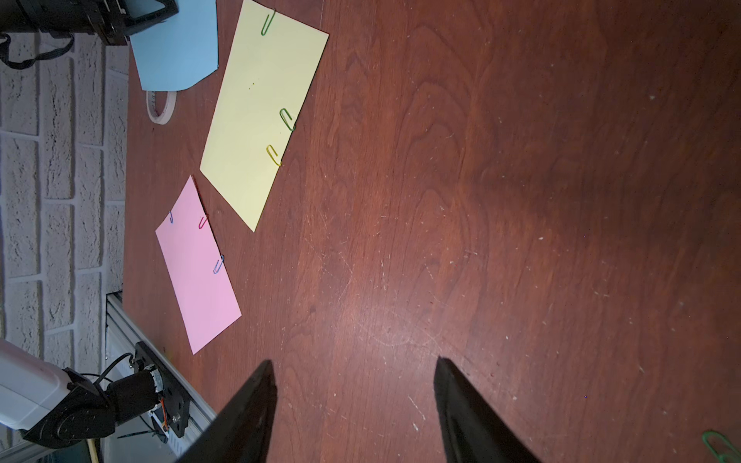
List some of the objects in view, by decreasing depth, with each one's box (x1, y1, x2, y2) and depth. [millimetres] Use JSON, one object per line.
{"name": "white tape roll", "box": [146, 91, 177, 125], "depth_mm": 413}
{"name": "blue paper", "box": [130, 0, 218, 91], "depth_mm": 387}
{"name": "pink paper", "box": [156, 177, 241, 354], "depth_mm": 366}
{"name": "yellow paper", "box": [200, 0, 328, 231], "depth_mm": 280}

